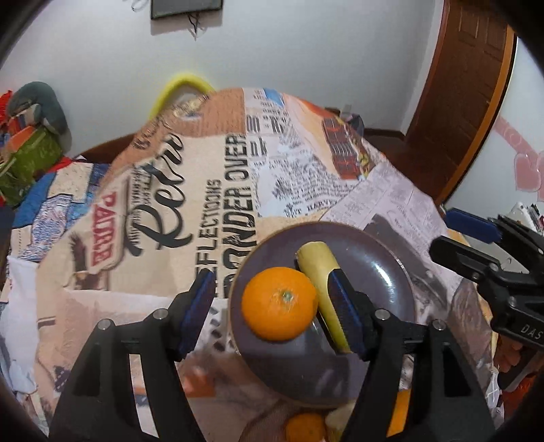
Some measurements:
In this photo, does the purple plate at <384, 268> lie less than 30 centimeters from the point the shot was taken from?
yes
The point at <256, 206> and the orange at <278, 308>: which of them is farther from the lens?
point at <256, 206>
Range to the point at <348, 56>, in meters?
1.125
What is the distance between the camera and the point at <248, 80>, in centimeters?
112.8
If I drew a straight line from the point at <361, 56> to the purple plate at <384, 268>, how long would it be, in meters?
1.701
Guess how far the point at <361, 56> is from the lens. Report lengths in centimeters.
114.0
